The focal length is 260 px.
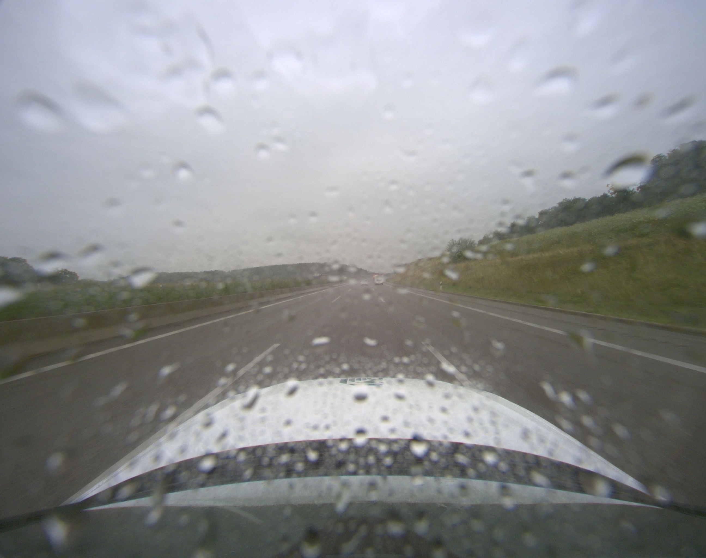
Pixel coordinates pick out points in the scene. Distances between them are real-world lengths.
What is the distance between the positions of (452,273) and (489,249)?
15.9m

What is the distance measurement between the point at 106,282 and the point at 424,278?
5239cm

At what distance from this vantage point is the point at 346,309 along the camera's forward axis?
13188mm

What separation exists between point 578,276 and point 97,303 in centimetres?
2267

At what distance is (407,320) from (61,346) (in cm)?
931

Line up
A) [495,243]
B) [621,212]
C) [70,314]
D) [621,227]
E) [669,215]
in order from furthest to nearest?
[495,243] > [621,212] > [621,227] > [669,215] > [70,314]

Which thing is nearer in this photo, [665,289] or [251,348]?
[251,348]

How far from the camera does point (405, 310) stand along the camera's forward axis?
12.5 meters

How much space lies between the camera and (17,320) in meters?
5.75

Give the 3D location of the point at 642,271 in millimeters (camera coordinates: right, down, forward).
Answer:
(13667, -265, 12710)

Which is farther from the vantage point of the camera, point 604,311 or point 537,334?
point 604,311

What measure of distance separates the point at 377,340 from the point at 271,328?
12.4ft

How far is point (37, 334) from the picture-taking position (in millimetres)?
5728

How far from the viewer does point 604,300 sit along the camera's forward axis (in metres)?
12.7

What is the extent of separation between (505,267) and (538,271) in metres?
7.07

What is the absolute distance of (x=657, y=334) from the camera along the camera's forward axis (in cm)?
648

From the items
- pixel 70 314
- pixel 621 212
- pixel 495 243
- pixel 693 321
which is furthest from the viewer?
pixel 495 243

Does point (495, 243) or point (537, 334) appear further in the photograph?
point (495, 243)

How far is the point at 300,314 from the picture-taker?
11.8m

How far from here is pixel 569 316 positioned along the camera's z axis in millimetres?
9836

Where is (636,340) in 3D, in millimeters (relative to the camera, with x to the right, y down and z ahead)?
(6367, 1422, 6027)

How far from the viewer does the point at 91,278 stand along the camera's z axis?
24.0 feet

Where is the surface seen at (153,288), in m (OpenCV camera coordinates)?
(-7.98, 0.41, 10.32)
